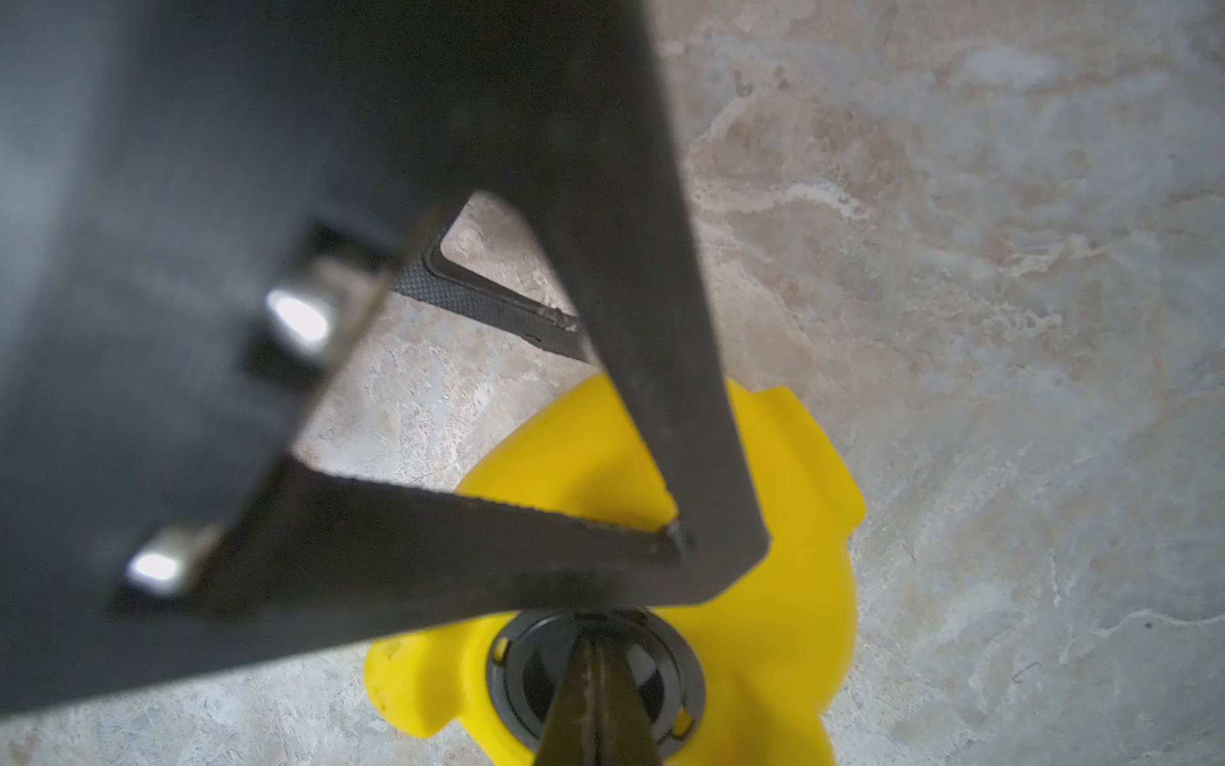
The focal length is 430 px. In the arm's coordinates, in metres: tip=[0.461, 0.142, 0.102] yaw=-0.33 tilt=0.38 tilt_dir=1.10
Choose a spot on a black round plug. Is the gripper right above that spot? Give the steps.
Black round plug: at (529, 670)
Where the gripper would land: (583, 513)
Error right in the image ≈ -0.014 m
Error up in the image ≈ -0.004 m
Image right, in the arm's axes = (cos(yaw), sin(yaw)) = (cos(-0.33), sin(-0.33)) = (0.946, -0.324)
Image up, in the arm's axes = (-sin(yaw), cos(yaw)) = (0.324, 0.946)
Move = error right × image right + error up × image up = -0.014 × (0.946, -0.324) + (-0.004) × (0.324, 0.946) = (-0.015, 0.001) m
New position = tip + move = (0.461, 0.142) + (-0.015, 0.001) = (0.446, 0.143) m
Length of the move = √((-0.015)² + 0.001²) = 0.015 m
Lined up (within 0.02 m)? 0.015 < 0.02, so yes
